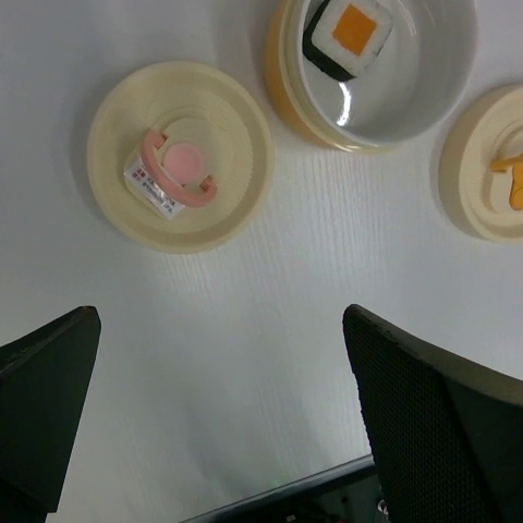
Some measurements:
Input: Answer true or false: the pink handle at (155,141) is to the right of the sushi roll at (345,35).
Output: false
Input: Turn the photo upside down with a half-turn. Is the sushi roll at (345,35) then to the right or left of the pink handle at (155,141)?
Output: left
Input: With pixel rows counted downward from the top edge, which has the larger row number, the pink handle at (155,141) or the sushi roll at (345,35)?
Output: the pink handle
